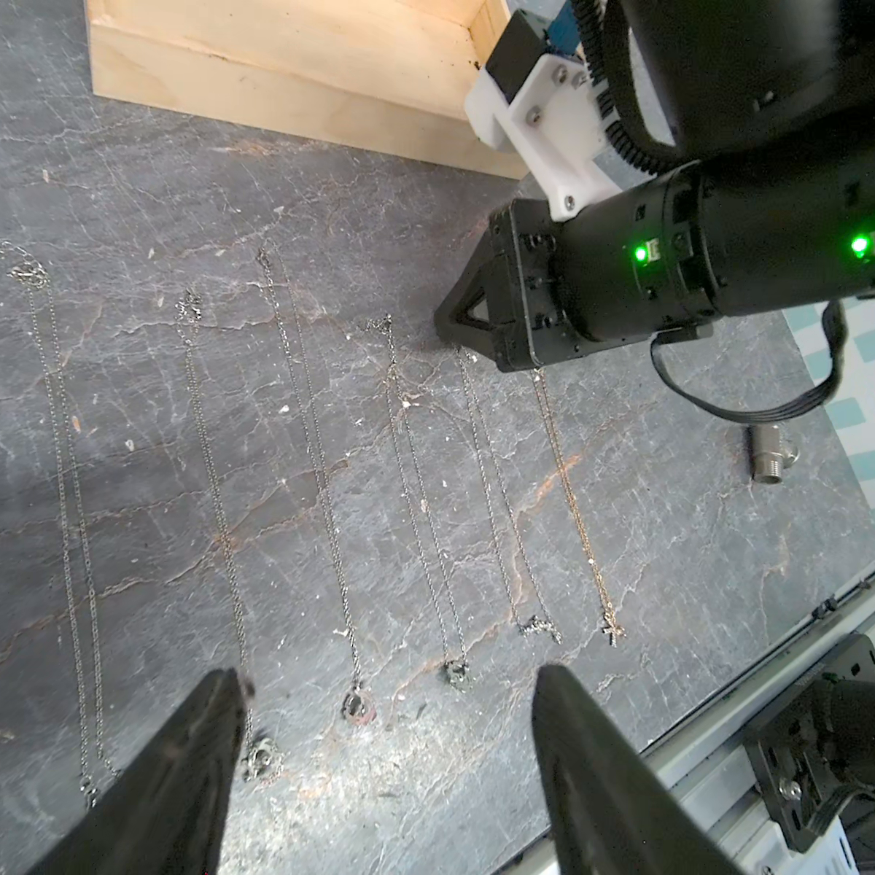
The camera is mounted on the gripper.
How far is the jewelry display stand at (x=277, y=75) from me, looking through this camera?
I'd estimate 0.262 m.
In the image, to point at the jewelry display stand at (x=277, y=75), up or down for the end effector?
Up from the camera's view.
